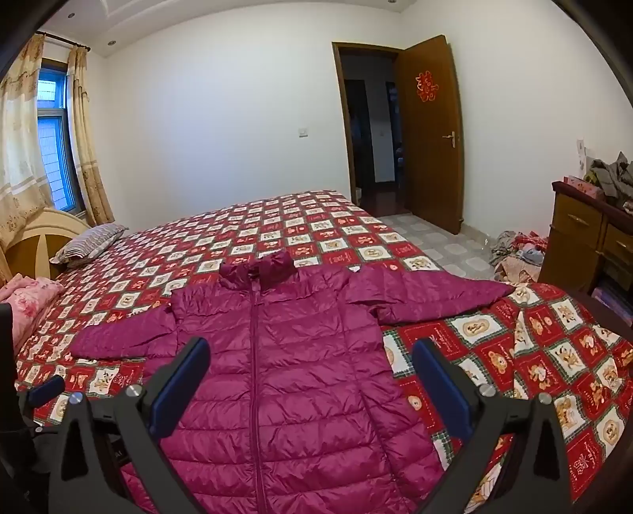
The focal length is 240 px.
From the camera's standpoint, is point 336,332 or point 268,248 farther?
point 268,248

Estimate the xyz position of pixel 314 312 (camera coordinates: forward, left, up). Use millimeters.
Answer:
(422, -9, -77)

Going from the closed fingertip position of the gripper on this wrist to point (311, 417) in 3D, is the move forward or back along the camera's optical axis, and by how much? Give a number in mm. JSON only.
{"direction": "forward", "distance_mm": 119}

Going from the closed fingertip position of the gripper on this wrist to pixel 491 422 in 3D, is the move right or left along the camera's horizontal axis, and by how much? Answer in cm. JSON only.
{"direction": "right", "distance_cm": 5.6}

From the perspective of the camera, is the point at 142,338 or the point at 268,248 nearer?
the point at 142,338

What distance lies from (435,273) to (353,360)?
28.1cm

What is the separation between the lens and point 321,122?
1959 mm

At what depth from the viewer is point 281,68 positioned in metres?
1.64

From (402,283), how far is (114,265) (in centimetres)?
115.7

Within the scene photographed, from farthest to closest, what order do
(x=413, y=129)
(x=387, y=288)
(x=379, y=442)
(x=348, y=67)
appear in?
(x=348, y=67) → (x=413, y=129) → (x=387, y=288) → (x=379, y=442)

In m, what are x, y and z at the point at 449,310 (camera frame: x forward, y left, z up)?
(0.371, -0.245, -0.072)

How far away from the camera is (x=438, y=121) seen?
5.422 ft

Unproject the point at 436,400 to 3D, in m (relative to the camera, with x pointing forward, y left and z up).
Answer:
(0.084, -0.055, -0.057)

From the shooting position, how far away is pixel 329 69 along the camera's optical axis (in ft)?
5.62

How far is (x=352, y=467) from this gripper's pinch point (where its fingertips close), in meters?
0.19

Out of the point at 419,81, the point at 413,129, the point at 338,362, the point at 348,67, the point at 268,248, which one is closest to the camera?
the point at 338,362

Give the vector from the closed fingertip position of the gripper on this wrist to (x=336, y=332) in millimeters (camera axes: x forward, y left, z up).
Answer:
(240, -40, -63)

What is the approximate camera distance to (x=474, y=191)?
163.1cm

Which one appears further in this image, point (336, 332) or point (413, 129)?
point (413, 129)

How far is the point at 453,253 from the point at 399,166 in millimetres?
2583

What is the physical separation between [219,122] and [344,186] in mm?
1351

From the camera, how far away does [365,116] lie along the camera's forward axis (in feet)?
10.64

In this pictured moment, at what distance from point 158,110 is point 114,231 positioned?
123.6 centimetres

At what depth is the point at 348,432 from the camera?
0.736 ft

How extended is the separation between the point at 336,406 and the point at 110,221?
2.17m

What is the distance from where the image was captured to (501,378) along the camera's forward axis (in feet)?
0.72

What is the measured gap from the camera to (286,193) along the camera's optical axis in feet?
7.20
